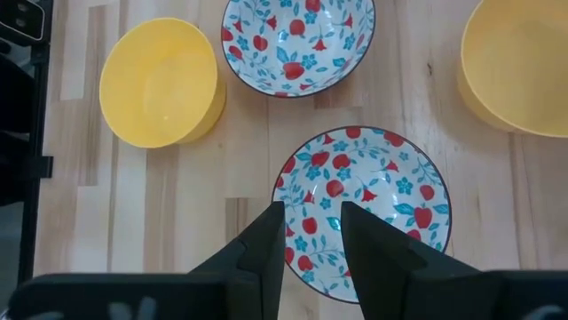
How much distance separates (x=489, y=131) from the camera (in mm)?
233

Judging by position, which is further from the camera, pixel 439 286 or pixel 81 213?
pixel 81 213

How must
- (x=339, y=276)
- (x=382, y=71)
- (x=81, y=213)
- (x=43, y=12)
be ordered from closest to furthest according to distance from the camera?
(x=339, y=276), (x=382, y=71), (x=81, y=213), (x=43, y=12)

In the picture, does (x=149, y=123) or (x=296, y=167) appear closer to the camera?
(x=296, y=167)

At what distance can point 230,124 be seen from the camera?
0.283 metres

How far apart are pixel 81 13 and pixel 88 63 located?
2.60 inches

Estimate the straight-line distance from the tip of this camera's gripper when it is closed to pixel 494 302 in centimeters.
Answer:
7.4

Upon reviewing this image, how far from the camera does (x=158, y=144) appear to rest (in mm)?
253

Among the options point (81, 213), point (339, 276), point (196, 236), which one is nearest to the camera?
point (339, 276)

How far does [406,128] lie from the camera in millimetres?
247

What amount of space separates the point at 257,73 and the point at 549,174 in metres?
0.247

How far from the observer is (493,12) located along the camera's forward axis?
217mm

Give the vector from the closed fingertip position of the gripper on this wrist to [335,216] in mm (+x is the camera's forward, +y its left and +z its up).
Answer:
(134, -31, -28)

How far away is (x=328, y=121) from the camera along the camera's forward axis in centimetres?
26.3

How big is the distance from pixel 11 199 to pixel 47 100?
0.402ft

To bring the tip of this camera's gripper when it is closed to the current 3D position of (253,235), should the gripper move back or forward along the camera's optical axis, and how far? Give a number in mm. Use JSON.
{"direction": "back", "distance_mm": 33}

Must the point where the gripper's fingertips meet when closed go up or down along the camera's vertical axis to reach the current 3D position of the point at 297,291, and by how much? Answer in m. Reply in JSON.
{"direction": "down", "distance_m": 0.095}

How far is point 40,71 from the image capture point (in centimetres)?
34.5

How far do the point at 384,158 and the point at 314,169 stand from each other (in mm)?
55

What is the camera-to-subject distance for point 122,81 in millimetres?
281

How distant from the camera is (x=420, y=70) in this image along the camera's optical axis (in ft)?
0.819

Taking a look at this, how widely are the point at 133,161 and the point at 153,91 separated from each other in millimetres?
77

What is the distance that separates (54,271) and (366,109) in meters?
0.369

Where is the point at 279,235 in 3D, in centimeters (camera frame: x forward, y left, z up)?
(8.0, 0.2, -2.0)

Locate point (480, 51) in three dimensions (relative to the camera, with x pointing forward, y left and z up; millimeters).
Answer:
(235, -162, 91)

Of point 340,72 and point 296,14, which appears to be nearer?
point 340,72

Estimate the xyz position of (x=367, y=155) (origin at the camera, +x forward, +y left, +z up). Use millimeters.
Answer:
(226, -65, 5)
